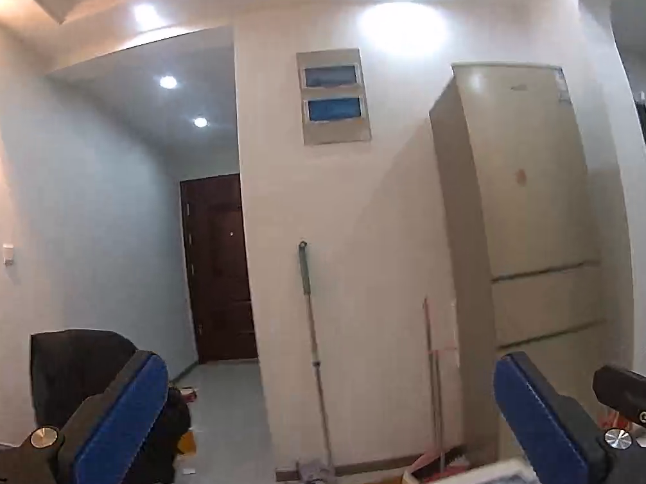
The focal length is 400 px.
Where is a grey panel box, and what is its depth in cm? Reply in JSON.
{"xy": [332, 96], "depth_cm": 183.7}
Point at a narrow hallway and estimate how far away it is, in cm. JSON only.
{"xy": [216, 383], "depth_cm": 349.2}
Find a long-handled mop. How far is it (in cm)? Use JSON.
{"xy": [313, 352], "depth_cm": 173.5}
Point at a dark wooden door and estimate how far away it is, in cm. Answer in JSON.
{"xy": [221, 268], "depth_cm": 437.7}
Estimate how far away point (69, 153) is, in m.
2.168
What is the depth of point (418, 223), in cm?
180.2
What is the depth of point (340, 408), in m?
1.725
